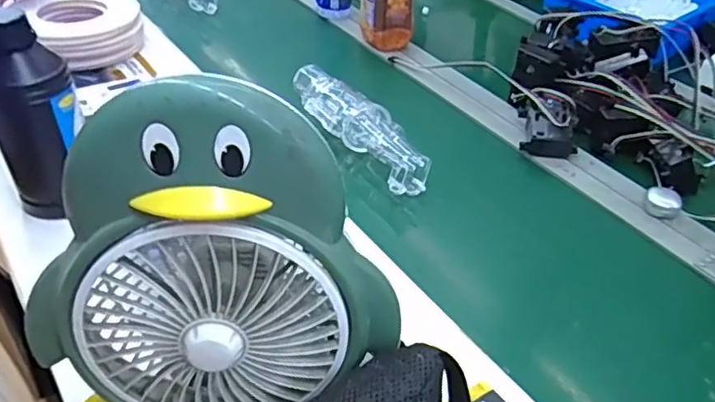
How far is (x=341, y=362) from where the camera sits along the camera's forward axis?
1.519 ft

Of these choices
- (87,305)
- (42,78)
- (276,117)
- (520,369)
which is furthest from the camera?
(520,369)

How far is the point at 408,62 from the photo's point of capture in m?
1.11

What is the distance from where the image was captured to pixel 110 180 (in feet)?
1.31

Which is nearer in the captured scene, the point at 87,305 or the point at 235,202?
the point at 235,202

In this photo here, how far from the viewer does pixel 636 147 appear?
0.88 meters

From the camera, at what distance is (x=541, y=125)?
2.900ft

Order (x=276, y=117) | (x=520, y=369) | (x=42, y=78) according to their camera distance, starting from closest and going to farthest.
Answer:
(x=276, y=117), (x=42, y=78), (x=520, y=369)

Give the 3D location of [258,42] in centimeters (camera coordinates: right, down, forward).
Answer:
(-23.5, -38.5, 156.8)

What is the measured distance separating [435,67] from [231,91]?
2.420 feet

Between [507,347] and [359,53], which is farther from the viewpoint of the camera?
[359,53]

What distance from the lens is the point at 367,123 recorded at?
2.868 ft

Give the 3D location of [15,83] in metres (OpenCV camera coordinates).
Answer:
(-0.333, -0.114, 0.657)

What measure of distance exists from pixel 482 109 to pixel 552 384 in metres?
0.46

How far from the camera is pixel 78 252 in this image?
0.42m

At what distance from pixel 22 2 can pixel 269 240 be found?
2.878ft

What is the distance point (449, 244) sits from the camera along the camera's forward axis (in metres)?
1.08

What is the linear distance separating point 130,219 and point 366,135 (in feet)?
1.65

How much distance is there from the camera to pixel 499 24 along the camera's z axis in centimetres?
150.3

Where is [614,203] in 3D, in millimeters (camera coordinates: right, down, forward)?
(347, 4, 804)

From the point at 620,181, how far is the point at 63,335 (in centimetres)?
69.5

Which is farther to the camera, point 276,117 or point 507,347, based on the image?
point 507,347

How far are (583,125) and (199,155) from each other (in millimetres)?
698
